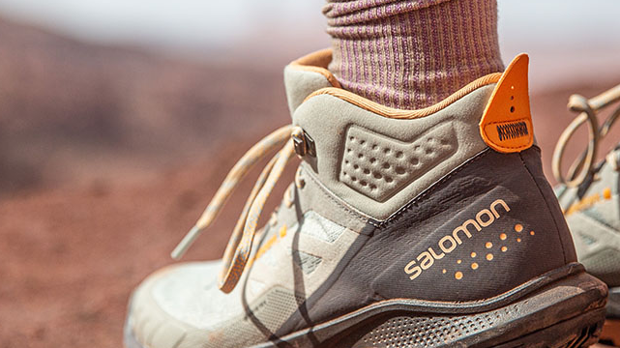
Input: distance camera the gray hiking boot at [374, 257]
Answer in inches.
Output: 21.0 in
